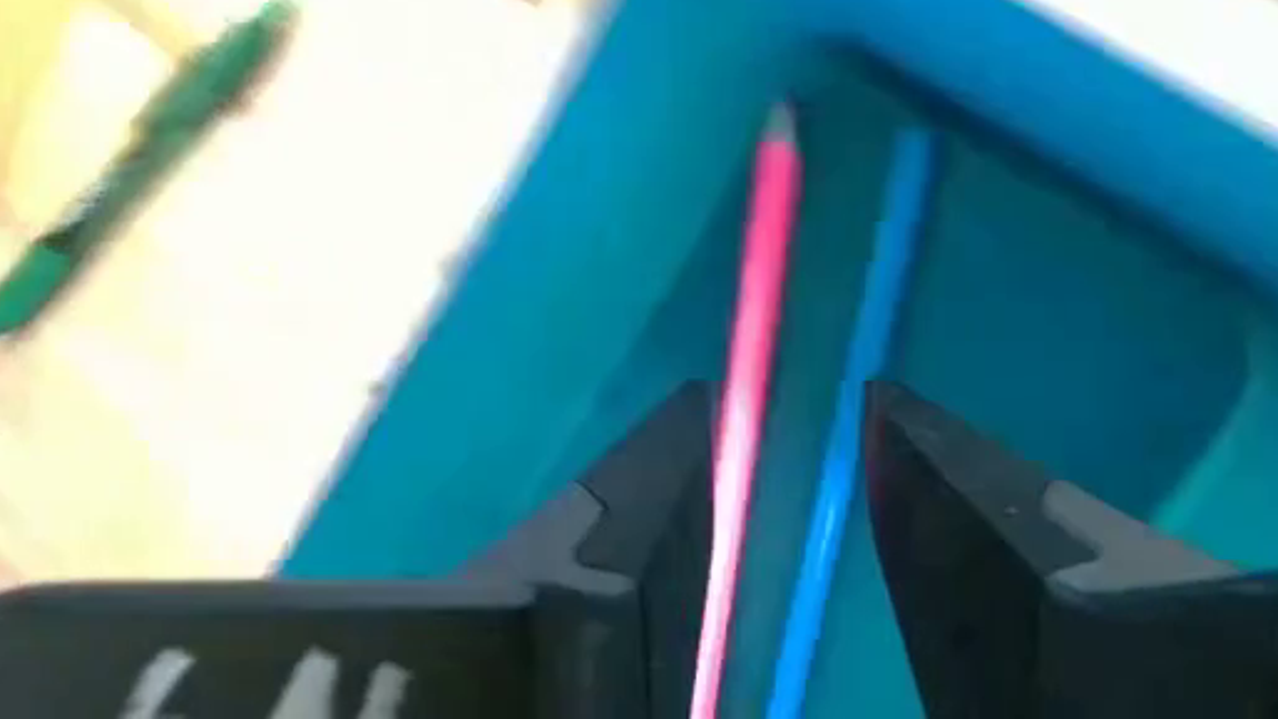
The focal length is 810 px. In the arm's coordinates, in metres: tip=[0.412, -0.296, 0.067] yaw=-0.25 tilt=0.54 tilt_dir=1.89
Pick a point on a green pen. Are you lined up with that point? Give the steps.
Green pen: at (217, 73)
Spot straight below the gripper: (858, 391)
Offset right in the picture ≈ -0.160 m
Offset up in the picture ≈ 0.079 m
Picture right, in the arm's axes = (cos(yaw), sin(yaw)) = (cos(-0.25), sin(-0.25)) = (0.969, -0.247)
Picture up, in the arm's axes = (-sin(yaw), cos(yaw)) = (0.247, 0.969)
Move = offset right × picture right + offset up × picture up = -0.160 × (0.969, -0.247) + 0.079 × (0.247, 0.969) = (-0.136, 0.116) m
Target = tip + move = (0.412, -0.296) + (-0.136, 0.116) = (0.276, -0.180) m
Distance to move = √((-0.136)² + 0.116²) = 0.179 m
Lined up (within 0.02 m)? 0.179 ≥ 0.02, so no
